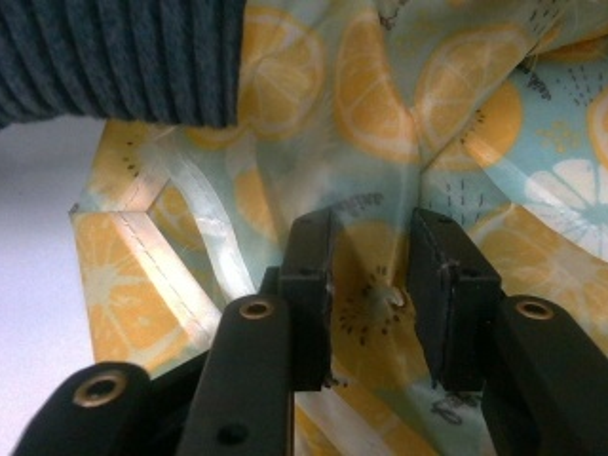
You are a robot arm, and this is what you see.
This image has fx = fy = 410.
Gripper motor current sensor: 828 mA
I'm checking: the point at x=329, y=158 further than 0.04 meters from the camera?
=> yes
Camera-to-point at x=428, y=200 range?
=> 0.098 meters
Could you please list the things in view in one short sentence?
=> In view are black gripper fingers, a crumpled fruit-print item, a dark blue ribbed knit item and a pale surface.
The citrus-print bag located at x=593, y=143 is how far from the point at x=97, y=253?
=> 0.145 meters
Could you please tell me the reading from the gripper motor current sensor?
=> It reads 828 mA.
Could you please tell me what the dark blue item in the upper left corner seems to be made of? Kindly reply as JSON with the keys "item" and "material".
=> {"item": "dark blue ribbed item", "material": "knitted fabric"}
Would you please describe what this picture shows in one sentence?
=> A black two-fingered gripper is positioned over a crumpled, shiny sheet-like item printed with fruit slices, with a dark blue ribbed item at the upper left and a pale surface at the left.
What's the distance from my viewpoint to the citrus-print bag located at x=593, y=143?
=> 0.119 meters
